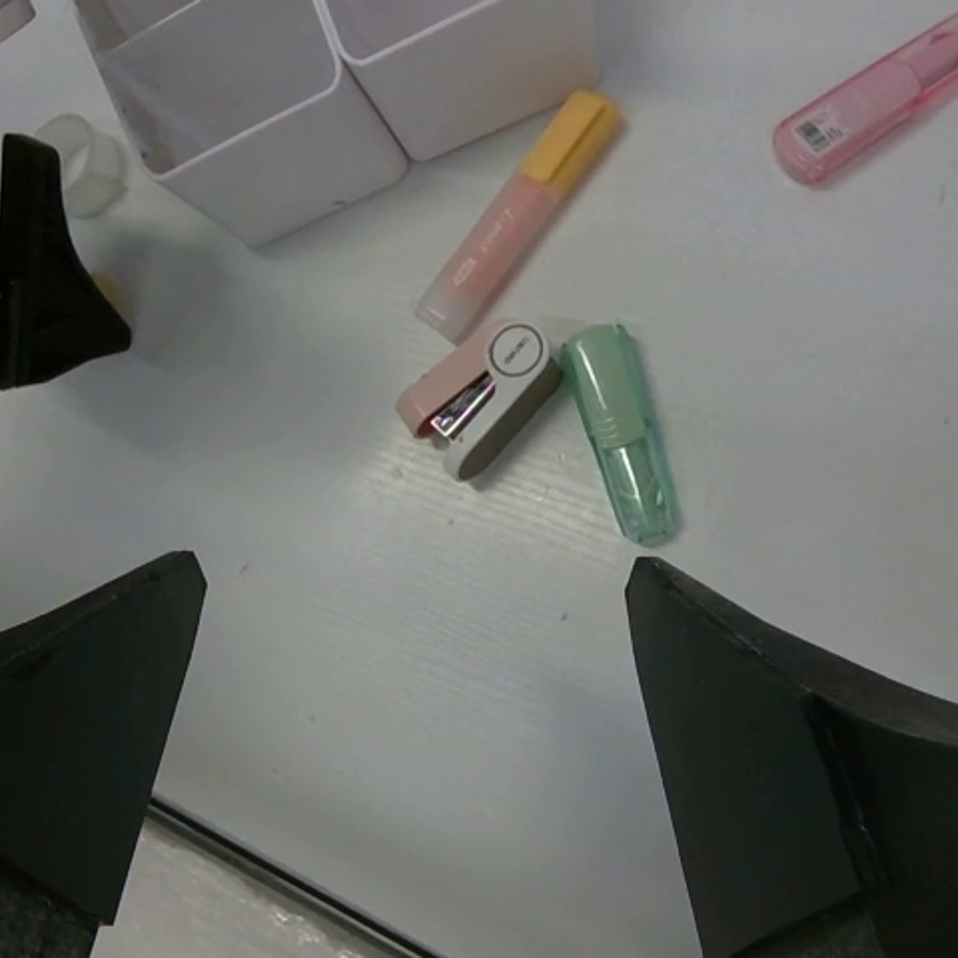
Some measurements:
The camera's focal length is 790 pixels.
Question: How long is the green highlighter please? (in cm)
Answer: 8.5 cm

Question: Judging by the image, how wide do you think the green highlighter is? (in cm)
Answer: 2.4 cm

Question: What's the as-the-crow-flies distance from the white organiser at (180,64) to the green highlighter at (597,360)? (in cm)
Answer: 20.9 cm

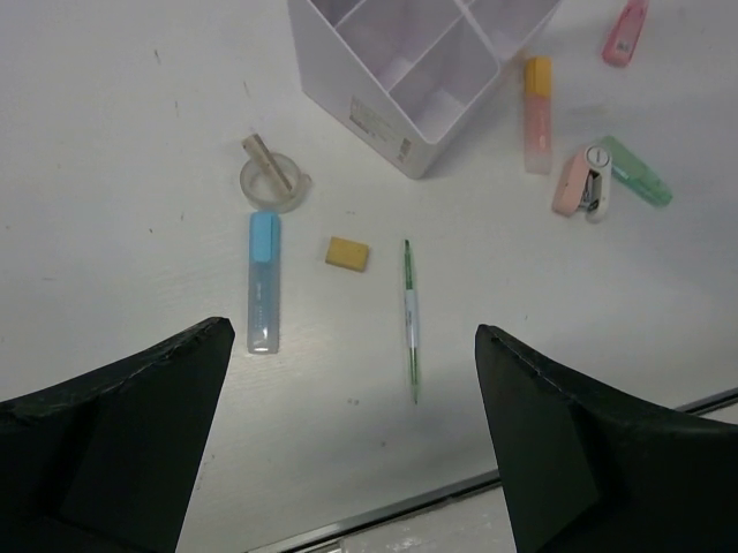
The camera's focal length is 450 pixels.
Question: How long is the blue pen at (265,227) please? (in cm)
Answer: 11.4 cm

Question: Judging by the image, how wide do you think the blue pen at (265,227) is? (in cm)
Answer: 2.4 cm

Question: What's the as-the-crow-flies distance from the blue pen at (265,227) to the thin green pen at (411,296)? (in cm)
Answer: 13.3 cm

